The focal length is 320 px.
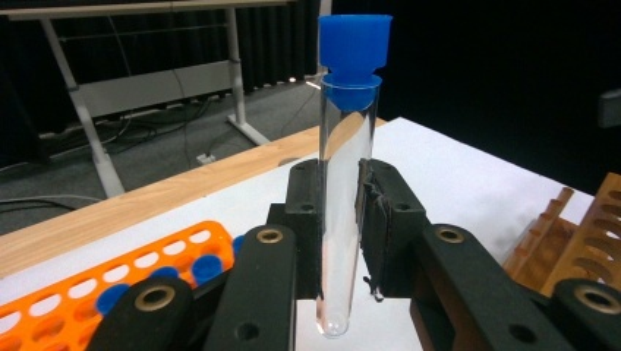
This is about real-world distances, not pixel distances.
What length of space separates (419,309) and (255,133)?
5.799ft

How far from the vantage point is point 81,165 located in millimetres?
1539

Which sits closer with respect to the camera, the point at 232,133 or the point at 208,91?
the point at 208,91

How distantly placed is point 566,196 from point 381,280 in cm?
31.7

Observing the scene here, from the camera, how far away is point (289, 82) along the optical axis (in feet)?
8.527

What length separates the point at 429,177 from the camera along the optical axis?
1.476ft

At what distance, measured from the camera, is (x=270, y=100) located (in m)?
2.298

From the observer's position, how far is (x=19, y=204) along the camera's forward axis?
4.288 ft

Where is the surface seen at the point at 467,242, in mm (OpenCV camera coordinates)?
(34, 14, 69)

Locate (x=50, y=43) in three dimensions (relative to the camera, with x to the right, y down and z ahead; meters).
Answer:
(-0.977, -0.500, 1.188)

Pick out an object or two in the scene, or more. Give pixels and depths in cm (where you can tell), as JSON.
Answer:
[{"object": "blue cap", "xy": [352, 50], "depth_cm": 6.4}, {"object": "clear test tube", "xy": [344, 212]}]

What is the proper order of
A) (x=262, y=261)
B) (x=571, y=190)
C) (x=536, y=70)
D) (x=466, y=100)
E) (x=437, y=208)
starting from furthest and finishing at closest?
(x=466, y=100)
(x=536, y=70)
(x=437, y=208)
(x=571, y=190)
(x=262, y=261)

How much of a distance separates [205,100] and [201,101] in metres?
0.032

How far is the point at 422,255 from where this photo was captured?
7.0cm

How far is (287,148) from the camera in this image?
54.3cm

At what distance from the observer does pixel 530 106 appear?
85.5cm

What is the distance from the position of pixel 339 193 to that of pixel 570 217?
429mm

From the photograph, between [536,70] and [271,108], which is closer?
[536,70]
